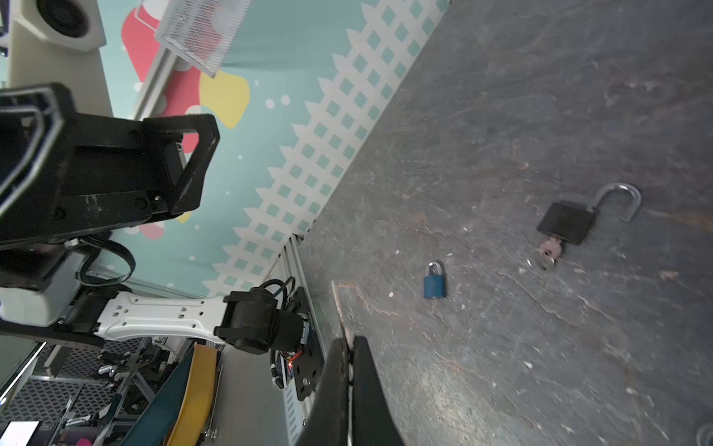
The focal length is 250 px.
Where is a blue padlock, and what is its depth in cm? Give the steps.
Location: (435, 283)
Edges: (434, 261), (435, 298)
Size in pixels = sqrt((435 - 434)^2 + (298 - 261)^2) = 37 px
Actual size: about 4.7 cm
Depth = focal length * actual size / size in pixels = 250 * 4.7 / 37 = 31.8 cm
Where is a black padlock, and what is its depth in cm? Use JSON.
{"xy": [567, 222], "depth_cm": 22.0}
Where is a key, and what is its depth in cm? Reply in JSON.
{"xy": [550, 249], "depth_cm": 22.7}
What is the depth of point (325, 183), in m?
0.713
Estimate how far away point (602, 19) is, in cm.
28.0
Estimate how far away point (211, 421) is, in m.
0.625
